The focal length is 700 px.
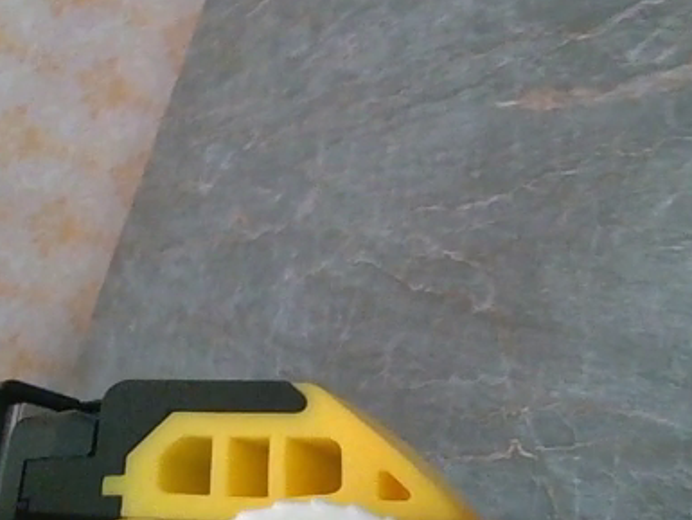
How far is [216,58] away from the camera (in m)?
0.580

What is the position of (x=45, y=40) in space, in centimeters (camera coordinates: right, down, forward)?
(-26.4, -19.3, 61.5)

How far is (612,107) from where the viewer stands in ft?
1.027

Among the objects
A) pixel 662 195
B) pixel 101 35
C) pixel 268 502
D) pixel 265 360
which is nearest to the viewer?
pixel 268 502

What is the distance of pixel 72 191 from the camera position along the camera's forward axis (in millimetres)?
669

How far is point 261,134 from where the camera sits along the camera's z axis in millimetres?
505

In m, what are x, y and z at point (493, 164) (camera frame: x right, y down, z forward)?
(0.073, -0.047, 0.352)

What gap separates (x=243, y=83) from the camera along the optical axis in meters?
0.540

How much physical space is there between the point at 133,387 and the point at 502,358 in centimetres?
21.9

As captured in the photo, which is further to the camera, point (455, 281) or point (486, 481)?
point (455, 281)

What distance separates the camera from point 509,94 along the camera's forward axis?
0.355 m

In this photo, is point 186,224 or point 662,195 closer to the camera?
point 662,195

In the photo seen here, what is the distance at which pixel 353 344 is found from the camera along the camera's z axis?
392 mm

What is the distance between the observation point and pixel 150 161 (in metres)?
0.622

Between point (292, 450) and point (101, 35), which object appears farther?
point (101, 35)

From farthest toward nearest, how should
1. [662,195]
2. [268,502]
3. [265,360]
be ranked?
[265,360], [662,195], [268,502]

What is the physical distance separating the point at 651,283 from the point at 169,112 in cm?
45.6

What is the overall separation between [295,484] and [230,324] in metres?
0.360

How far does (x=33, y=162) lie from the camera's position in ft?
2.094

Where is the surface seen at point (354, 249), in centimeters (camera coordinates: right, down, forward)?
(0.5, -0.6, 40.9)

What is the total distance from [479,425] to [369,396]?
0.071 m

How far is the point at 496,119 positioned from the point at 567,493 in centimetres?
18.1

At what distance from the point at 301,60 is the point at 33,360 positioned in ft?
1.385
